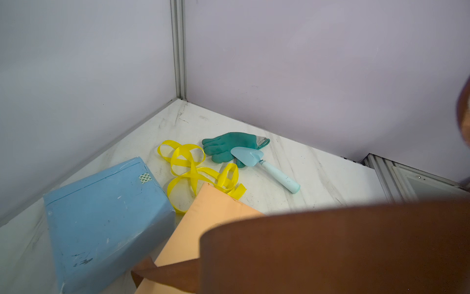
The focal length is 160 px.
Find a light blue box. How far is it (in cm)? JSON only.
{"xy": [107, 219], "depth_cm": 22.6}
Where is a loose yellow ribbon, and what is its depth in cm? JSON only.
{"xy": [193, 173], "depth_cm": 38.1}
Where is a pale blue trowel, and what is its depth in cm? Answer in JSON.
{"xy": [264, 165], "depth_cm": 42.5}
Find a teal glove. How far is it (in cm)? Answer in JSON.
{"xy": [228, 146], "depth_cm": 47.7}
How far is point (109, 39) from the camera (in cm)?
36.6
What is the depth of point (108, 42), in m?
0.37
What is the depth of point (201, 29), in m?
0.53
